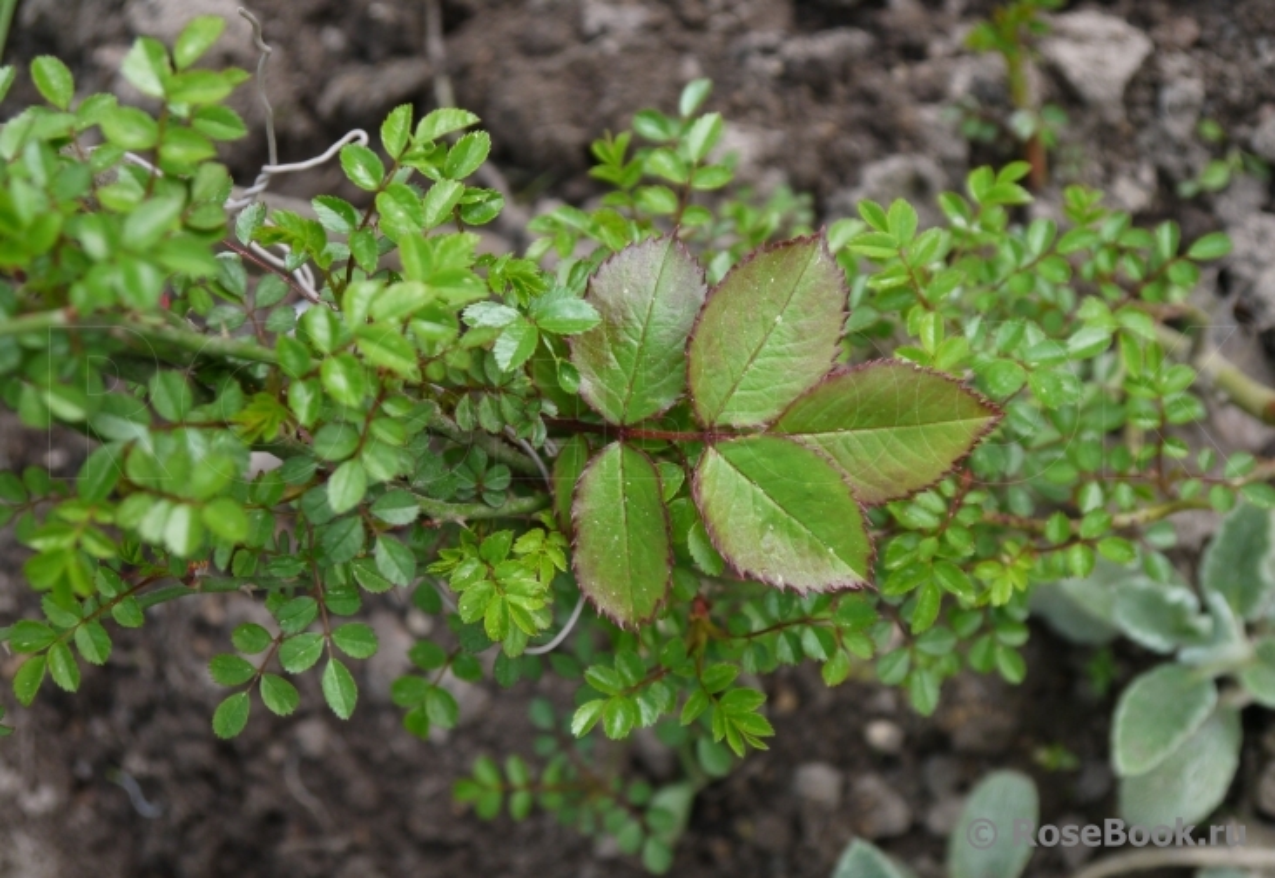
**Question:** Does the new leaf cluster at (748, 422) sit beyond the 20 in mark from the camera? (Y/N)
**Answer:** N

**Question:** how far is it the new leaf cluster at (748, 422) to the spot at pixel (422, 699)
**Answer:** 5.1 in

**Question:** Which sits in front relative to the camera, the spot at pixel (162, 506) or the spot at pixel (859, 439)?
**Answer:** The spot at pixel (162, 506)

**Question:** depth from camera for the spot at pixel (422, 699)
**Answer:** 15.3 in

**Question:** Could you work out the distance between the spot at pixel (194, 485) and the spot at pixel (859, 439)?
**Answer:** 5.7 in

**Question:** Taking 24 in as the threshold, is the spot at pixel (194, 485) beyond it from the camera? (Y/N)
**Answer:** N

